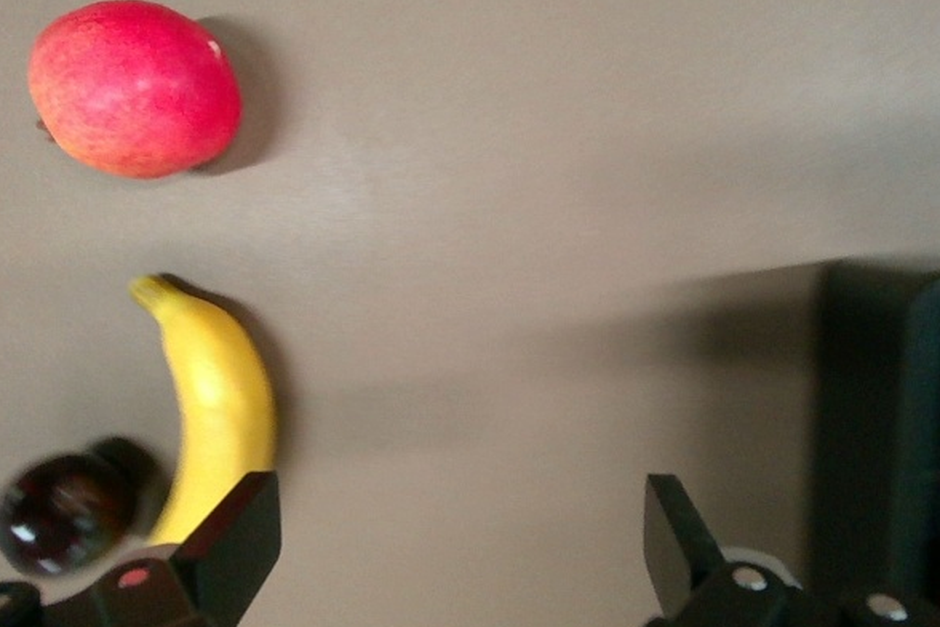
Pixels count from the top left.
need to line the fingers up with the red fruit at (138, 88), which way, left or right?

Left

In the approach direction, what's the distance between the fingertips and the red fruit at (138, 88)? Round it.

Approx. 4 in

